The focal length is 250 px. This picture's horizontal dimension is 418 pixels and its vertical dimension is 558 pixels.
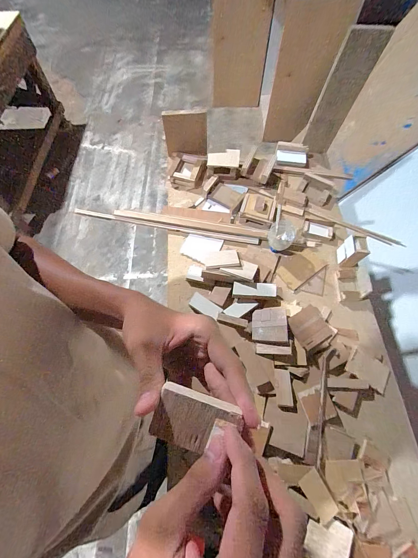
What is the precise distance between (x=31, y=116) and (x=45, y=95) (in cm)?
30.9

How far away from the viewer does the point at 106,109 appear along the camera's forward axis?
217.1 centimetres

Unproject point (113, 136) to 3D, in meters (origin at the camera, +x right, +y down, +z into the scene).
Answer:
(-0.769, -1.149, 2.051)

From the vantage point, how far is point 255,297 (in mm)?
641

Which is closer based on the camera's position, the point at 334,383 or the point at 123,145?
the point at 334,383

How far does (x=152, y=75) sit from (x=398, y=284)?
2.405 metres

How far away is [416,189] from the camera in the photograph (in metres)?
1.114

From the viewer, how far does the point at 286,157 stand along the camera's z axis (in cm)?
81.6

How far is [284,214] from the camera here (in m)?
0.751

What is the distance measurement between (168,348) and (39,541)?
187 mm

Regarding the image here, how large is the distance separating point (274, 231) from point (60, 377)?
0.547 meters

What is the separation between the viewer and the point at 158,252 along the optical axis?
1626mm

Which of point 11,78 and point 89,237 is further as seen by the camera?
point 11,78

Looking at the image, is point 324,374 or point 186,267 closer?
point 324,374

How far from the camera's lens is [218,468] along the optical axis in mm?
165

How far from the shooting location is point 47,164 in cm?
201.2

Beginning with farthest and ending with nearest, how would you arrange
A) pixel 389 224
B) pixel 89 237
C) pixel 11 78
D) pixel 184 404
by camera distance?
pixel 11 78 → pixel 89 237 → pixel 389 224 → pixel 184 404

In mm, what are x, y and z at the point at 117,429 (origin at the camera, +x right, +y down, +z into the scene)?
(-110, 181, 307)

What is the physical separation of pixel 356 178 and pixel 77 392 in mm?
1461

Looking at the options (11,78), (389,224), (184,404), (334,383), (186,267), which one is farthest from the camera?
(11,78)

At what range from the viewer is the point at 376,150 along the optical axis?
1.188 m

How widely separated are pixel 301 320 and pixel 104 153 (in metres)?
2.011

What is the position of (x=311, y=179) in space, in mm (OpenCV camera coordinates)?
(316, -308, 786)
